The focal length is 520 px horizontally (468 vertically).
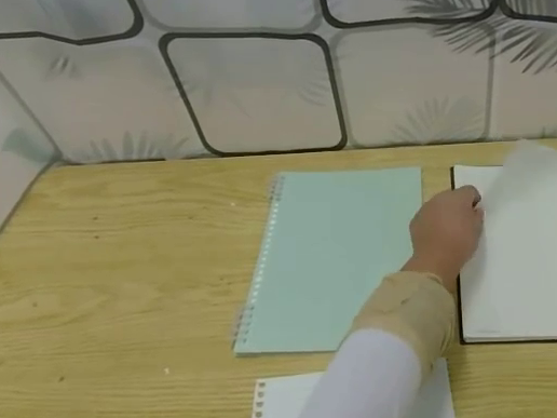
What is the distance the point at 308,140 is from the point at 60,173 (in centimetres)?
31.9

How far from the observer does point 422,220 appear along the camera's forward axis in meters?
0.505

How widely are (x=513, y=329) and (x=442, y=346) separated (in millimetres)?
123

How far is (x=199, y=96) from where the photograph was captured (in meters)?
0.679

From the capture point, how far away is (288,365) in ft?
1.695

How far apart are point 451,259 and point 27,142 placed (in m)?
0.548

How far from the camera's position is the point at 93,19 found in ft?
1.989

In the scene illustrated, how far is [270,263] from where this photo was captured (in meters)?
0.592

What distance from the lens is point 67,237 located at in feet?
2.275

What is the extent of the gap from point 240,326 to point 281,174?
22.7 centimetres

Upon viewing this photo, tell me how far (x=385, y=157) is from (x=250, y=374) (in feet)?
1.077

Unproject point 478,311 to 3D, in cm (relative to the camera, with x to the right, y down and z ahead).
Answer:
(19.5, 11.6, 49.3)

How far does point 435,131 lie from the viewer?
667 millimetres

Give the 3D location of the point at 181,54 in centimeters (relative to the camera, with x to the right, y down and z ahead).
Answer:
(-10.6, -19.7, 63.9)

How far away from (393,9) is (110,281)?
44.6cm

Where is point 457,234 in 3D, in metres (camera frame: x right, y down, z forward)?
(0.169, 0.029, 0.480)

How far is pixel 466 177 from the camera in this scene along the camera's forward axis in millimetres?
609

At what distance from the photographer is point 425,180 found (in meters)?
0.620
